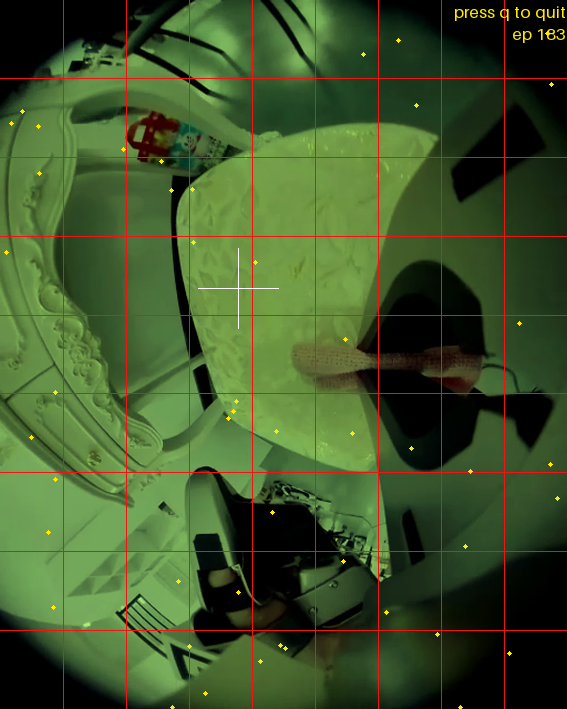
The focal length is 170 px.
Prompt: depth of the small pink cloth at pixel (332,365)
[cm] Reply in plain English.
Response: That's 10.2 cm.

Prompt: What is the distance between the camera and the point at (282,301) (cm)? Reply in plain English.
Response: It's 11.8 cm away.

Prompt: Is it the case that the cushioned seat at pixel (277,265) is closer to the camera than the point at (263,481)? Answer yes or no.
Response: yes

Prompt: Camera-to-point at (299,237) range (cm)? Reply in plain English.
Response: 9.1 cm or so.

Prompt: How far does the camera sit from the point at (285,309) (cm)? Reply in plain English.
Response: It's about 12.0 cm away.

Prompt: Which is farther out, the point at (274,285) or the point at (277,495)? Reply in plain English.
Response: The point at (277,495) is more distant.

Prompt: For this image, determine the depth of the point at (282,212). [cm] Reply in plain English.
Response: 8.7 cm or so.

